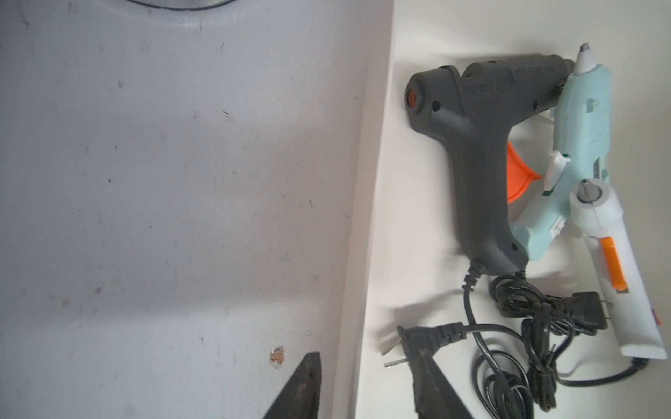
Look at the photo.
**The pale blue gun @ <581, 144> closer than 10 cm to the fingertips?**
no

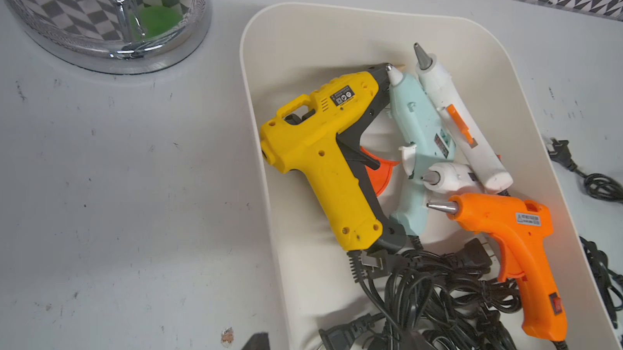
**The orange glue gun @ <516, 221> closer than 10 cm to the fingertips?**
no

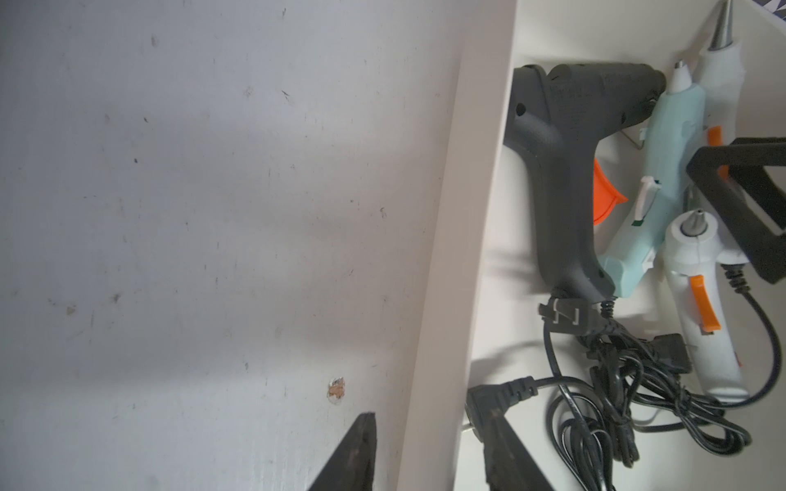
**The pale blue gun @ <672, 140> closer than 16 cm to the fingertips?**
no

